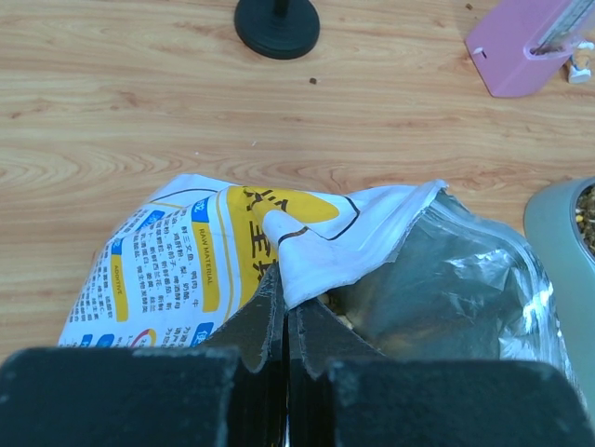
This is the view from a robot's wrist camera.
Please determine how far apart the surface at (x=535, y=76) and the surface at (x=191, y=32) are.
0.450 m

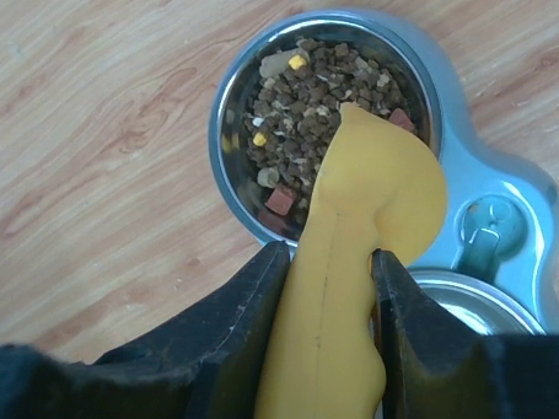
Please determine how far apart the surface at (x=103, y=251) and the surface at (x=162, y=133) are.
0.098 m

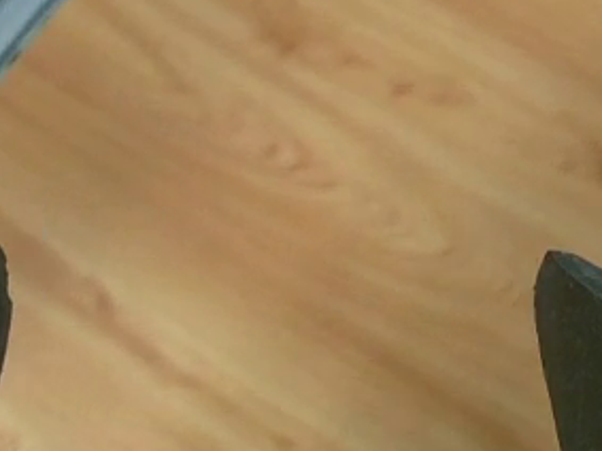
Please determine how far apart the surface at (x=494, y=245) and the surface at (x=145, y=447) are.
0.200 m

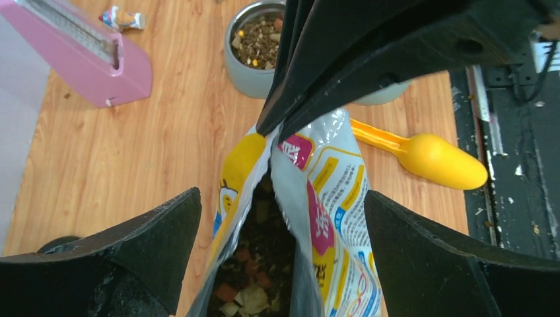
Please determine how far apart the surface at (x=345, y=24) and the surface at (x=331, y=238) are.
0.125 m

